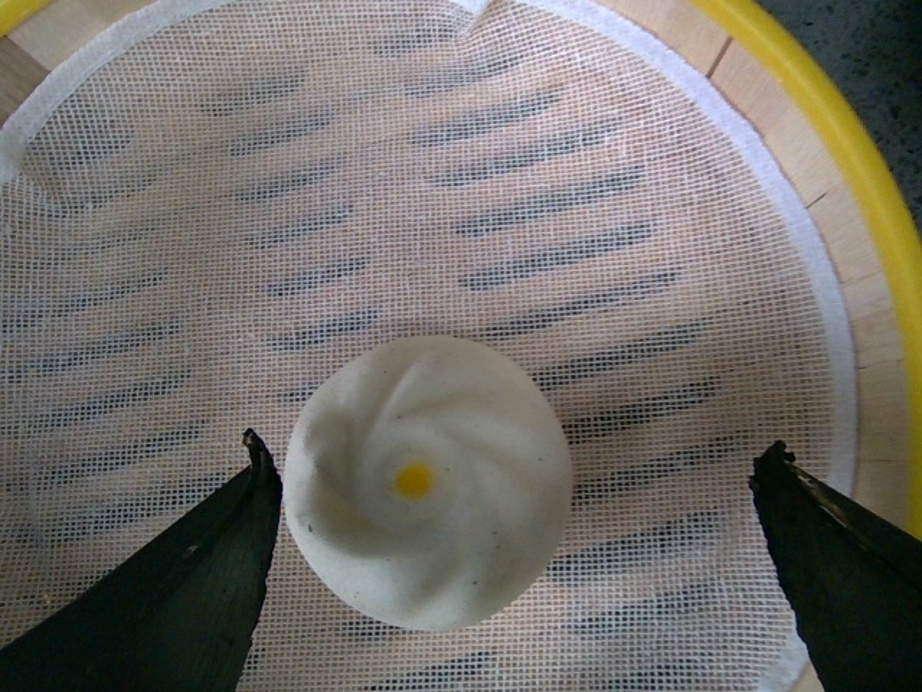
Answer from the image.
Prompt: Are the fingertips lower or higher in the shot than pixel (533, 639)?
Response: higher

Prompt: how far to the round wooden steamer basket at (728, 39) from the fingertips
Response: 0.096 m

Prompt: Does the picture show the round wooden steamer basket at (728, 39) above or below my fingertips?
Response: above

